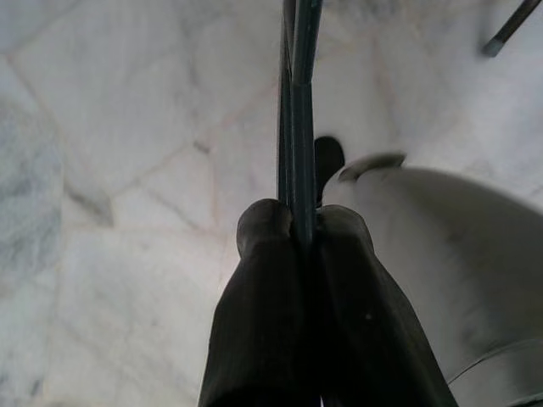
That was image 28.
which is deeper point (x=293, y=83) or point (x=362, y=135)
point (x=362, y=135)

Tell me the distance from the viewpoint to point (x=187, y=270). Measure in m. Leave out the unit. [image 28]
0.643

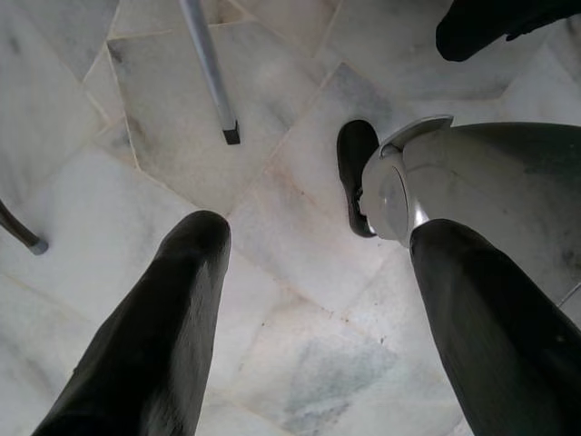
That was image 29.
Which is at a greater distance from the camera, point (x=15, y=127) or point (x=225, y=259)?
point (x=15, y=127)

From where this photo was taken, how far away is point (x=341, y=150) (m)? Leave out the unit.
0.591

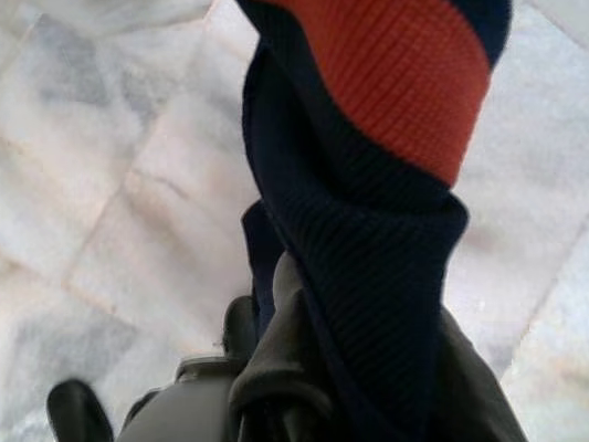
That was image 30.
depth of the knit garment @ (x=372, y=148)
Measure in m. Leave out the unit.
0.056

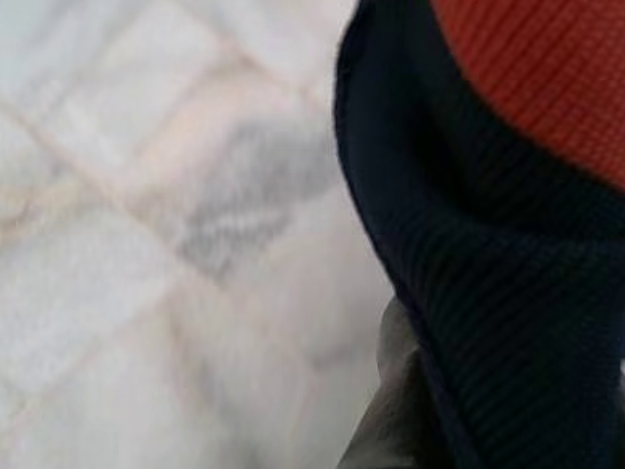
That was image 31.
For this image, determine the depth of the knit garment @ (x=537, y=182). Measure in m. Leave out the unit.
0.054

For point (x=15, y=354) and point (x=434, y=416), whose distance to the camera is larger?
point (x=15, y=354)

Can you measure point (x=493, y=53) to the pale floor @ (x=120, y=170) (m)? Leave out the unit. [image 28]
0.672

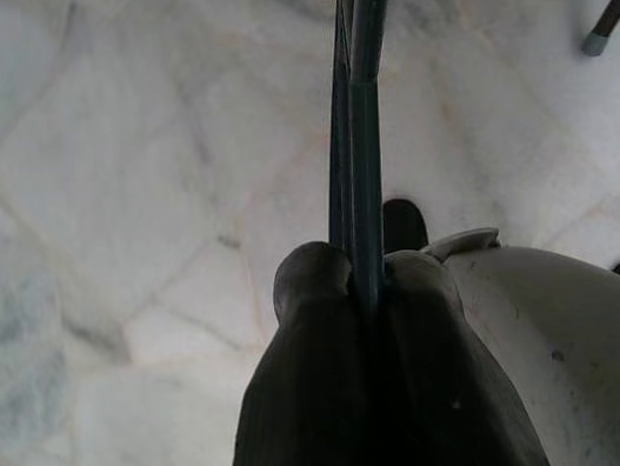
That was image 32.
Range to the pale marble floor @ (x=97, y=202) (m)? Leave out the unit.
0.661

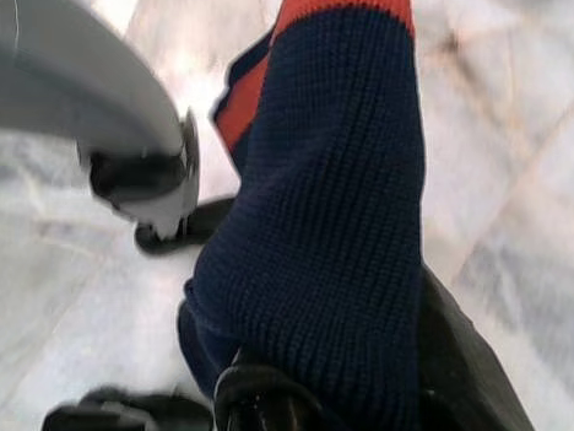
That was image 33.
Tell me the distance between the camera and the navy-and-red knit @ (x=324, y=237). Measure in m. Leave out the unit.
0.066

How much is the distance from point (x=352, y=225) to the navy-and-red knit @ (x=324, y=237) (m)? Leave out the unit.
0.004

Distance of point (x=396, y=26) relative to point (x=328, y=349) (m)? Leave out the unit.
0.050

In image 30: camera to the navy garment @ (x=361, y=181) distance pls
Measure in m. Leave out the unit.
0.057

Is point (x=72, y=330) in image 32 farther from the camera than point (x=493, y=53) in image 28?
yes

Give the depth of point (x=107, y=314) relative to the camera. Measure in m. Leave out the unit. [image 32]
0.671

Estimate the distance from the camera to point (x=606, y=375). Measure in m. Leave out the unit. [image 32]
0.130

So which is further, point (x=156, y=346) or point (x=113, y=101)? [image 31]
point (x=113, y=101)

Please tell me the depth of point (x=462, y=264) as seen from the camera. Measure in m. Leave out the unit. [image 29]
0.077

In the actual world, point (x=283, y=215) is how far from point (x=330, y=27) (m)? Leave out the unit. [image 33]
0.031

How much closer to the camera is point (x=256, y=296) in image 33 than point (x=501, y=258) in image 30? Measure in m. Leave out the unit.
0.569

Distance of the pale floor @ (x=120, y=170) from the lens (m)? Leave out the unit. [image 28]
0.622

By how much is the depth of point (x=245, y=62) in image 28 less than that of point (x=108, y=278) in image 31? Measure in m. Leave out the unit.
0.183

